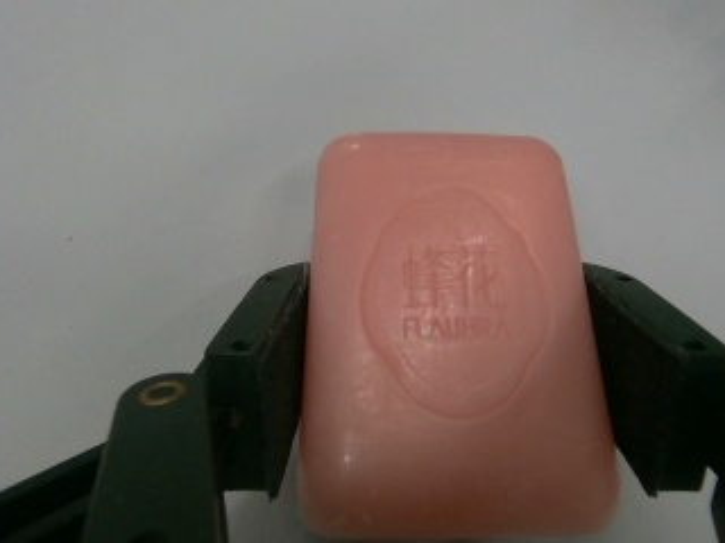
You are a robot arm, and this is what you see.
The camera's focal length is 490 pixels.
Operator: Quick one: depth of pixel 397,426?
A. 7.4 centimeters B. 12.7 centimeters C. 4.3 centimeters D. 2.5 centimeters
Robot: A. 7.4 centimeters
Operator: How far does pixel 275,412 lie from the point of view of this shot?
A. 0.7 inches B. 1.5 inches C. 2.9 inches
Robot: C. 2.9 inches
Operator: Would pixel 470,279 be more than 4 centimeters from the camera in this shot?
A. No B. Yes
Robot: B. Yes
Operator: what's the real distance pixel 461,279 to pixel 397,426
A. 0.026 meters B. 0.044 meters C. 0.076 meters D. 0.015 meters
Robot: A. 0.026 meters
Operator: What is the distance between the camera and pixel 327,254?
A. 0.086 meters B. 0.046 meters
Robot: A. 0.086 meters
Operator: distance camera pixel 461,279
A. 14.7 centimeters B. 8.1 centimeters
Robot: B. 8.1 centimeters
